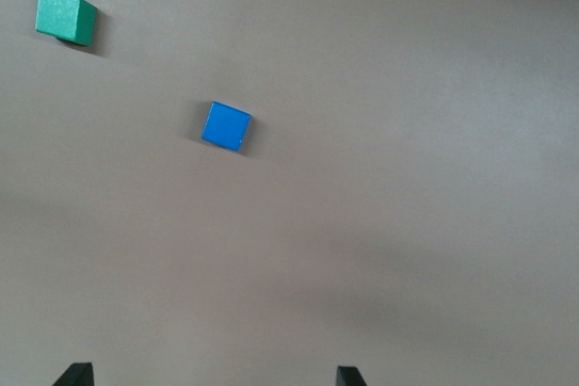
grip width for the blue cube located at 226,122: 5 cm
